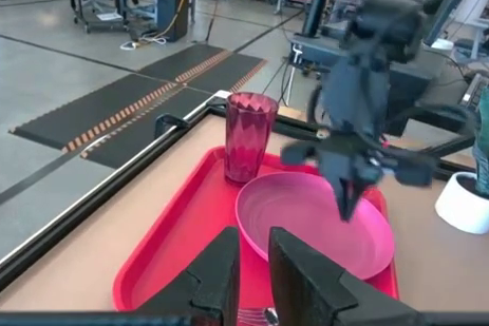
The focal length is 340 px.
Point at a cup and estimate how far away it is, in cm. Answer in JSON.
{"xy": [252, 108], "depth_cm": 57.4}
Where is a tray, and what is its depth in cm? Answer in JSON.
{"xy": [198, 214], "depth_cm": 58.3}
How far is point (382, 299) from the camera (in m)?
0.062
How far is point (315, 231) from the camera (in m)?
0.570
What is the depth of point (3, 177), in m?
2.010
